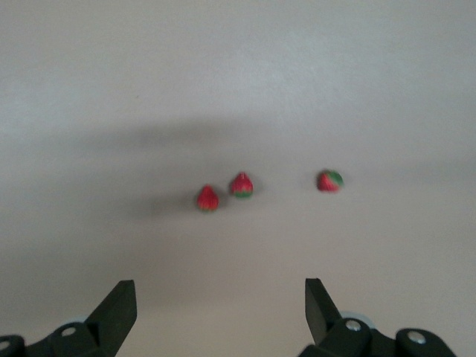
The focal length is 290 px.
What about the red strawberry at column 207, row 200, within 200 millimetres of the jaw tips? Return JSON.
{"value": false}
